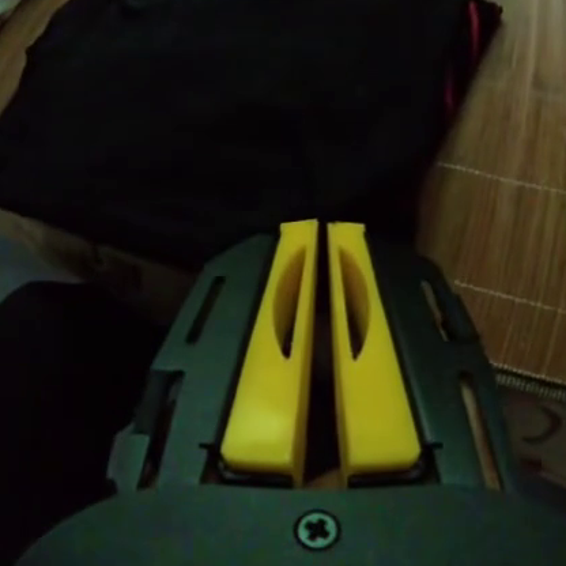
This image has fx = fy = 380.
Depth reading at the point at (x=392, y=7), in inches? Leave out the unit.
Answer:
8
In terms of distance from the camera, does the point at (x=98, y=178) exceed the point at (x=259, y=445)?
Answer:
Yes.
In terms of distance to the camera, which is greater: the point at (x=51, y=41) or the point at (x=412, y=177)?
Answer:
point at (x=51, y=41)
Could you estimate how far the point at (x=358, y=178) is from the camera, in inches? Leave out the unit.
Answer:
8
